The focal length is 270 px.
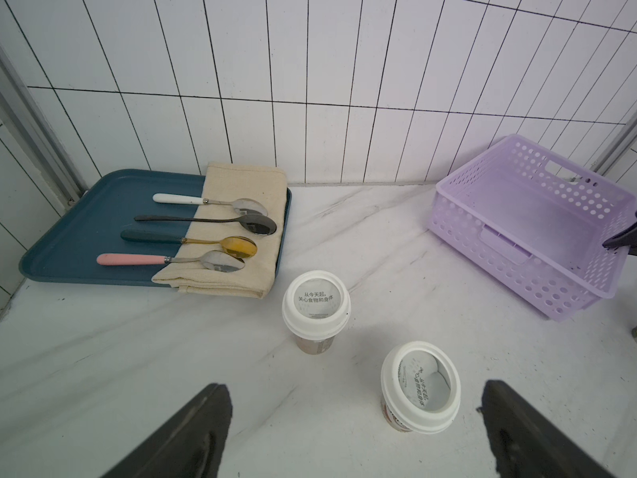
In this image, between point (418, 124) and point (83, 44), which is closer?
point (83, 44)

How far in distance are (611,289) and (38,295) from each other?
0.684 metres

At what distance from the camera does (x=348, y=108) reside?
18.76 inches

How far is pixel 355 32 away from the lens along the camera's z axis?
41.0 centimetres

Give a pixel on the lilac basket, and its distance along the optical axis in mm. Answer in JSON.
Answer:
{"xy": [532, 211], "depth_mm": 518}

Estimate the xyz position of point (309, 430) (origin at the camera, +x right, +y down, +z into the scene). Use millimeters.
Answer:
(-7, 176, 265)

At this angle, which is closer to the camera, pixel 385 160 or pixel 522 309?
pixel 522 309

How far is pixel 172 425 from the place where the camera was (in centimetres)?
7.7

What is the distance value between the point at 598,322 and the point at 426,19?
20.35 inches

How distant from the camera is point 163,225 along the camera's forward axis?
43.0cm

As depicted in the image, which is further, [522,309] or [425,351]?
[522,309]

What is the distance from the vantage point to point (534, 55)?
0.467 meters

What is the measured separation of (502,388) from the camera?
81mm

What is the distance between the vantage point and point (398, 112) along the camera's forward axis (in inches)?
19.49

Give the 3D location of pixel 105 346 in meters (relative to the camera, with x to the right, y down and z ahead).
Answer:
(-0.225, 0.108, 0.313)

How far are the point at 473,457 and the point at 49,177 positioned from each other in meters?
0.672

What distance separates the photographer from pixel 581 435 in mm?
267

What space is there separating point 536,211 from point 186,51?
2.240 ft
